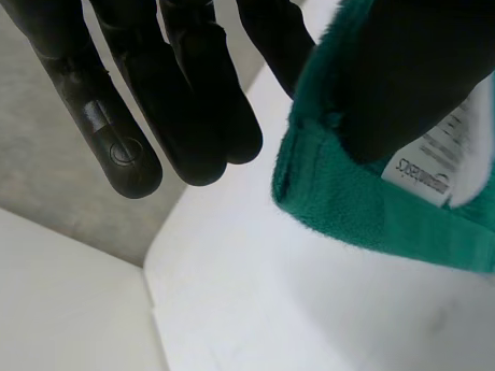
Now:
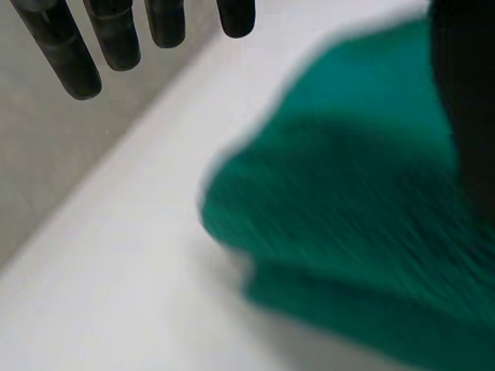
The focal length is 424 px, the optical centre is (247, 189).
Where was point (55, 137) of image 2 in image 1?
[236, 33]
